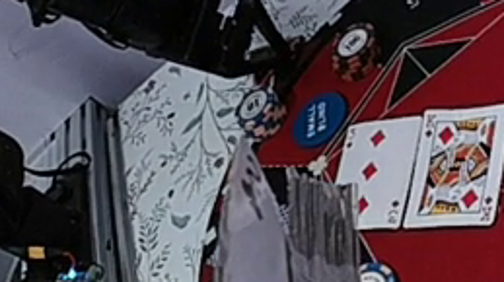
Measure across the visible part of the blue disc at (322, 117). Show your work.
True size ≈ 4.9 cm
Opposite edges: (298, 142), (344, 97)
Size in the image = √((344 − 298)² + (142 − 97)²) = 64 px
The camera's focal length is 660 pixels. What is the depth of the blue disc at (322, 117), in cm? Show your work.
Distance from the camera = focal length × true size / size in the image = 660 × 4.9 / 64 = 50.5 cm
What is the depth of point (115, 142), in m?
0.69
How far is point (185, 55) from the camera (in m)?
0.50
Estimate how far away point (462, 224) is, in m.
0.38
